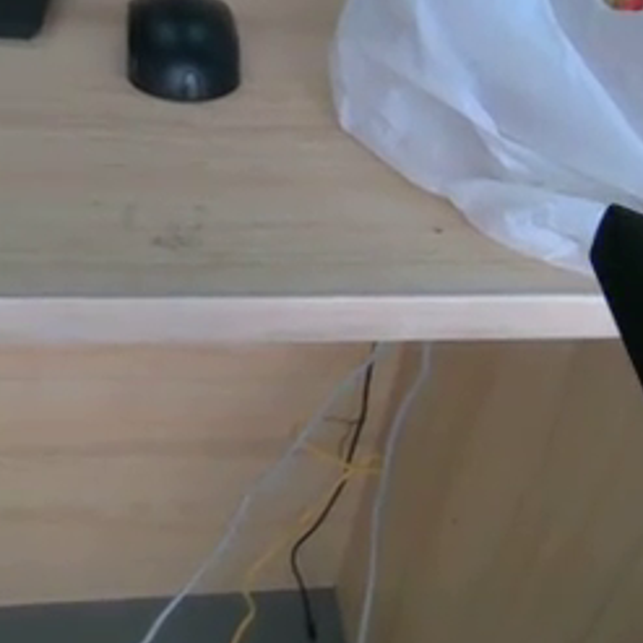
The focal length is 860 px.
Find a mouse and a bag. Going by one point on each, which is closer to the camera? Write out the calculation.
Mouse: at (183, 24), depth ≈ 37.9 cm
Bag: at (547, 105), depth ≈ 29.2 cm
Comparison: 29.2 < 37.9
Closer to the camera: bag
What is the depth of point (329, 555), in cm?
114.0
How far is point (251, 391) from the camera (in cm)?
96.7
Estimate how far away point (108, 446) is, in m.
1.002
